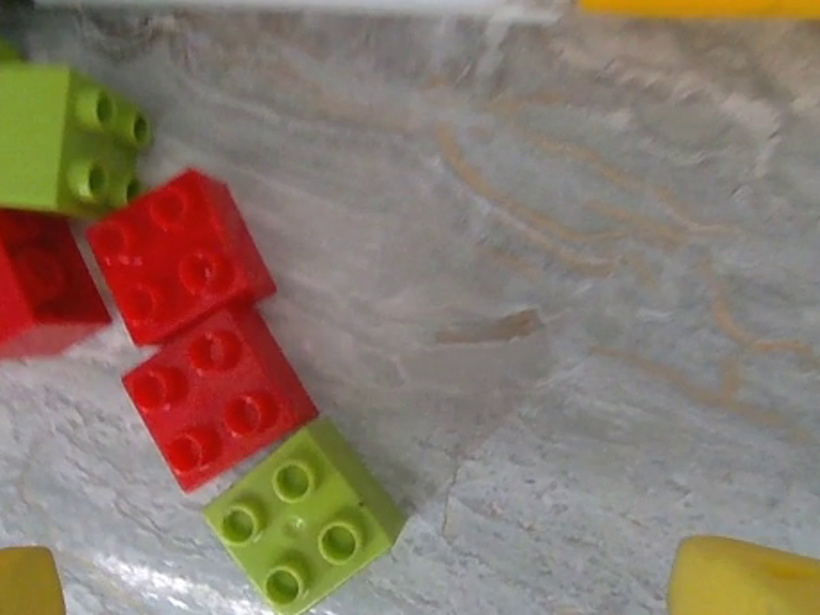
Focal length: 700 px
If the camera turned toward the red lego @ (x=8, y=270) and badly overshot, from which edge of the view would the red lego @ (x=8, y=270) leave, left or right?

Right

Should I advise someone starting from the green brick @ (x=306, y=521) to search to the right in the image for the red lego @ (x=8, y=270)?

No

